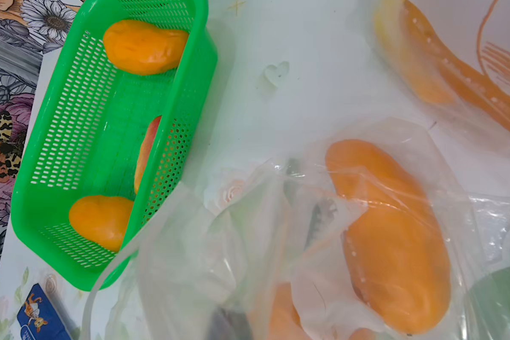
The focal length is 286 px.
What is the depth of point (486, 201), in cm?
24.8
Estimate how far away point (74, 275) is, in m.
0.33
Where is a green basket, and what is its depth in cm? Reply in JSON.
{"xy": [36, 150], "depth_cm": 43.7}
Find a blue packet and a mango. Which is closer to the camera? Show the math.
Blue packet: at (44, 332), depth ≈ 42.6 cm
Mango: at (99, 221), depth ≈ 36.3 cm
Compare the depths: 36.3 < 42.6
Closer: mango
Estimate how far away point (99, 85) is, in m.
0.49
